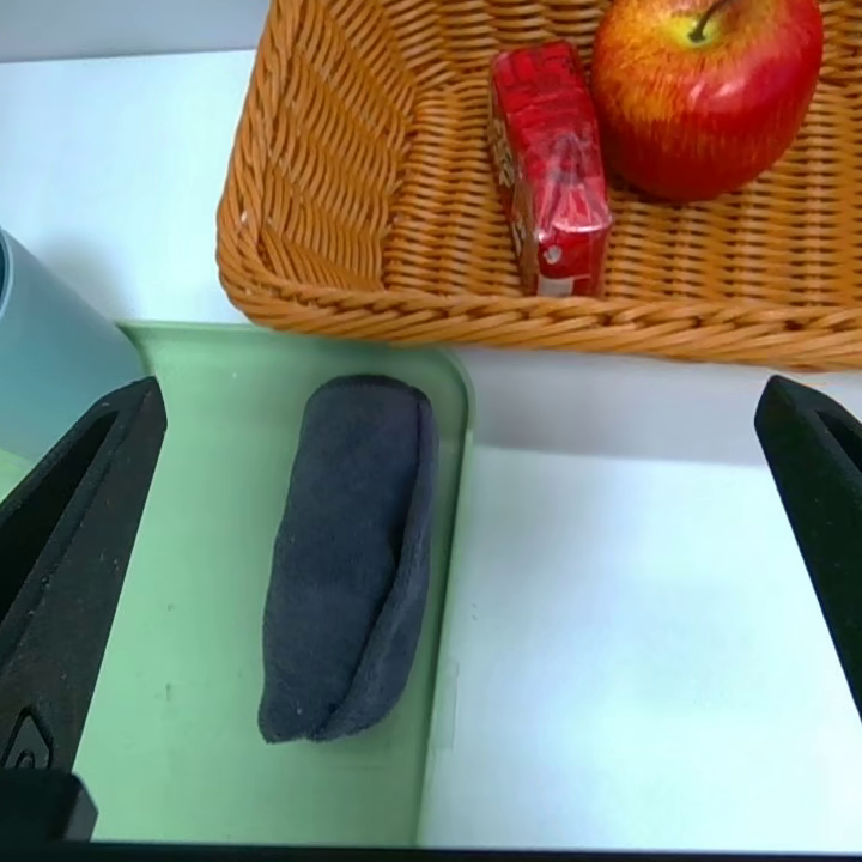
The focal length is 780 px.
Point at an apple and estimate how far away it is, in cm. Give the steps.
Position in the image: (705, 64)
Edges: (594, 101), (811, 101)
Size in the image = 811 - 594 = 217 px
Actual size ≈ 7.3 cm
Distance from the camera = focal length · actual size / size in the image = 780 · 7.3 / 217 = 26.2 cm
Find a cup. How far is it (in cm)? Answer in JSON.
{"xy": [19, 381], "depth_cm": 26.4}
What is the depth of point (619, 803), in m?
0.264
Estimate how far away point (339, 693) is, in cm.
24.6
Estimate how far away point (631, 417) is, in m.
0.311
